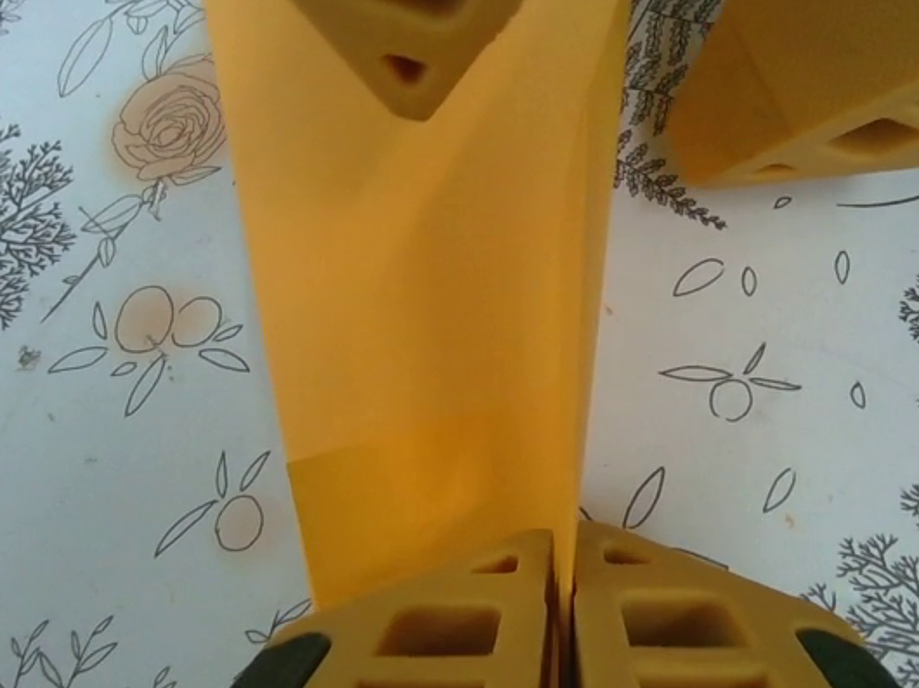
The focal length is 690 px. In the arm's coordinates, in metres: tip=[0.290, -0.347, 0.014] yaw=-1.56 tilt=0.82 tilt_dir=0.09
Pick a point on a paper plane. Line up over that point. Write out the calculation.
Paper plane: at (434, 271)
Spot straight below the gripper: (566, 560)
Error right in the image ≈ -0.021 m
Error up in the image ≈ 0.045 m
Image right, in the arm's axes = (cos(yaw), sin(yaw)) = (cos(-1.56), sin(-1.56)) = (0.011, -1.000)
Image up, in the arm's axes = (-sin(yaw), cos(yaw)) = (1.000, 0.011)
Move = error right * image right + error up * image up = -0.021 * (0.011, -1.000) + 0.045 * (1.000, 0.011) = (0.045, 0.021) m
New position = tip + move = (0.290, -0.347) + (0.045, 0.021) = (0.335, -0.326) m
Length of the move = sqrt(0.045^2 + 0.021^2) = 0.050 m
Lined up before moving (within 0.02 m)? 0.050 >= 0.02, so no
